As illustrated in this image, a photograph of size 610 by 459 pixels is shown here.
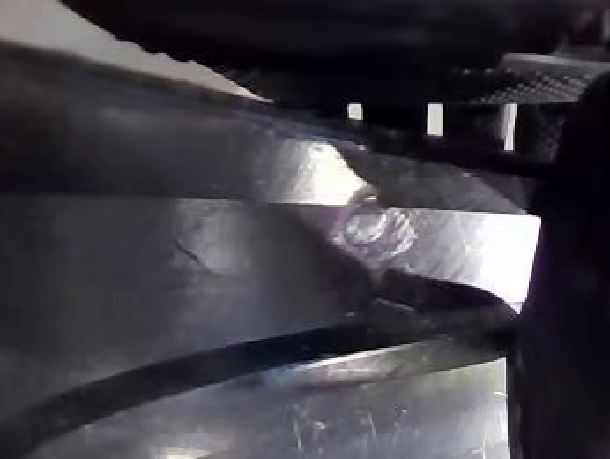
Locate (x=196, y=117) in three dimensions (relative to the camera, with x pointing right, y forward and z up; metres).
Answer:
(-0.012, 0.066, 0.013)

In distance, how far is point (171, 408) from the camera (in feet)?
0.269

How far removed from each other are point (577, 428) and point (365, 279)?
0.122ft

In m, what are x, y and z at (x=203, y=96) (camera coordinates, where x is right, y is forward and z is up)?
(-0.011, 0.066, 0.016)

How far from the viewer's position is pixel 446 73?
0.062 m

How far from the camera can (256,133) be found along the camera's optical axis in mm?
68

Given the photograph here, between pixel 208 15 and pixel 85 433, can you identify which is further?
pixel 85 433

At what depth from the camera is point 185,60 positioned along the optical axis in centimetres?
7.2

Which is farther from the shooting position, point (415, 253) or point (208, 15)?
point (415, 253)

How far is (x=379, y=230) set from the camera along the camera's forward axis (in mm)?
78

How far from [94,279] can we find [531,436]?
0.067 meters

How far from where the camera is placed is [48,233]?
0.071 metres

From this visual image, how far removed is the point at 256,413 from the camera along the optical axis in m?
0.086

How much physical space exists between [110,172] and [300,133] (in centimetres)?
2.2

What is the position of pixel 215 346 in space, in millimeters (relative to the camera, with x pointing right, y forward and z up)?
(-12, 79, -17)

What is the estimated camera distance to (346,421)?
94 millimetres

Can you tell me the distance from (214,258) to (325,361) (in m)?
0.025

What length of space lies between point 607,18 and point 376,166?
34 millimetres

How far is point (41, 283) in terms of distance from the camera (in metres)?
0.073

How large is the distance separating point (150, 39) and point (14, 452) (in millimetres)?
57
